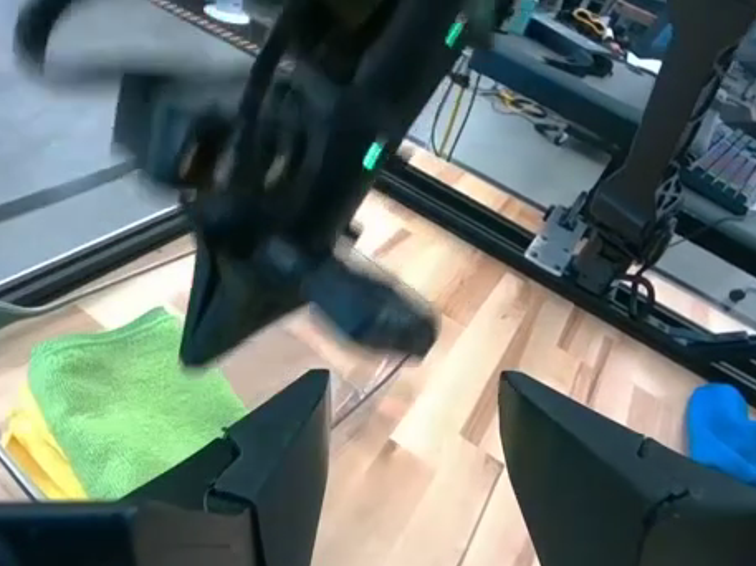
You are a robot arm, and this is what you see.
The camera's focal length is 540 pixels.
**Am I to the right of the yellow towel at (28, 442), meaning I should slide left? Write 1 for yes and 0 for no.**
1

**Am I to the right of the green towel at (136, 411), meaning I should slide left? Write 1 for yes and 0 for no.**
1

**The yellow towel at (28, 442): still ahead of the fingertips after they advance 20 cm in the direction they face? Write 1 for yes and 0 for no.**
0

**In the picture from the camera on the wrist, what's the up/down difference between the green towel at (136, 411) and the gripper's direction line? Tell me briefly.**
The green towel at (136, 411) is 10.9 cm down.

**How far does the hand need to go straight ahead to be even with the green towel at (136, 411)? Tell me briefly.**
About 16.9 cm, forward only.

